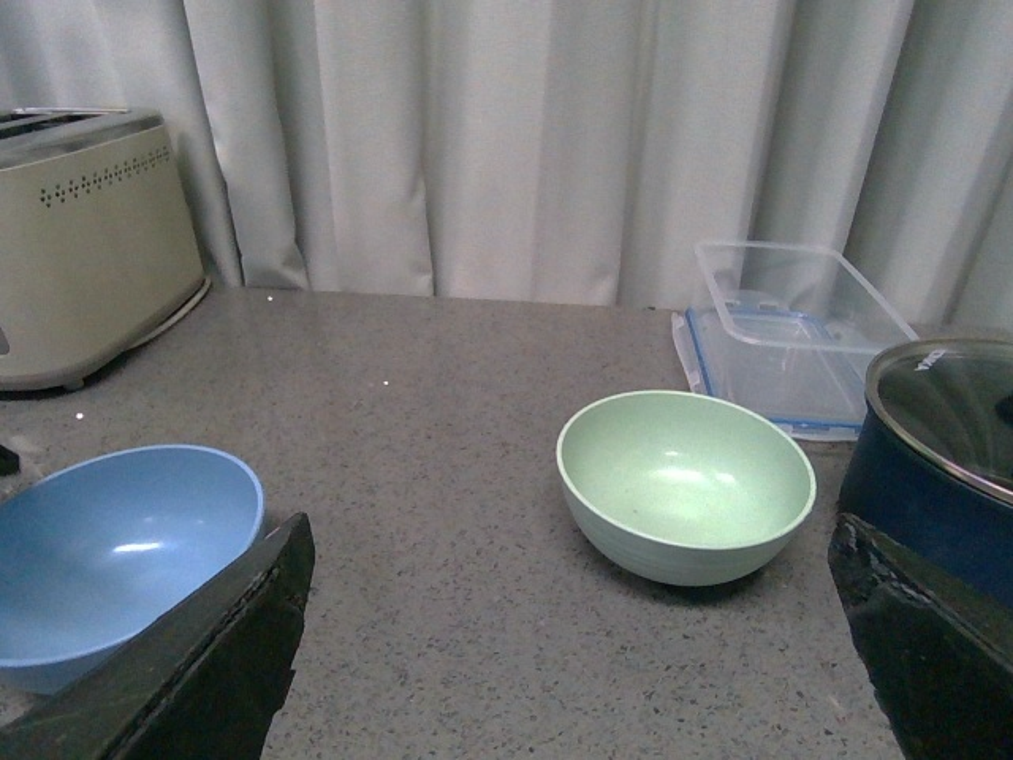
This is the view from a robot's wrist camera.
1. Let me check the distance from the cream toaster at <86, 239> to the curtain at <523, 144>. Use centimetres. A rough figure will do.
38
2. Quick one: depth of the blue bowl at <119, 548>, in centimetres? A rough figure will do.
35
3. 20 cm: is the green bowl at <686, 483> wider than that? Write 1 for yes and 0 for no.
0
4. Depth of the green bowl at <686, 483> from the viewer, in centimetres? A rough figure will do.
40
